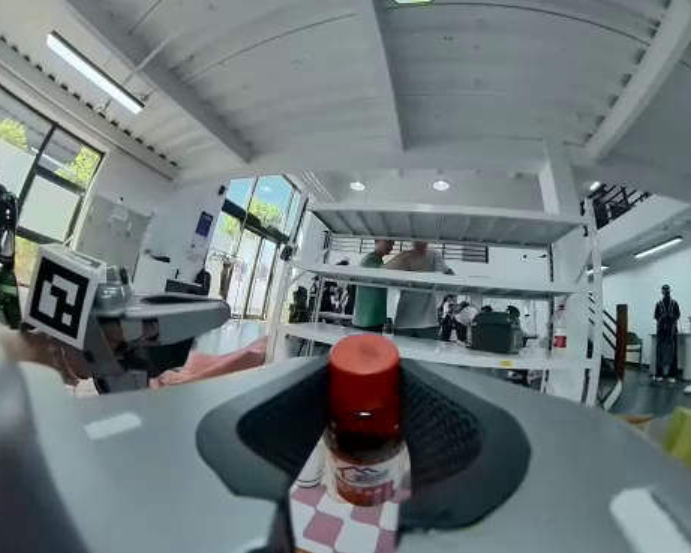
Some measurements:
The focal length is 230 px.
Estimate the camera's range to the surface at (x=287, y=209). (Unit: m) 7.127 metres.
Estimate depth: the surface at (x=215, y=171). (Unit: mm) 2909 millimetres.
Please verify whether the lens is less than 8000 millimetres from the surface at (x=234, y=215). Yes.
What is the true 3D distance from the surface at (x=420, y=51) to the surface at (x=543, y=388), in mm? 2607 millimetres.
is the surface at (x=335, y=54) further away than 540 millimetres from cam Yes.
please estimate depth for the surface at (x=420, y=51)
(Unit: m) 1.029 metres.
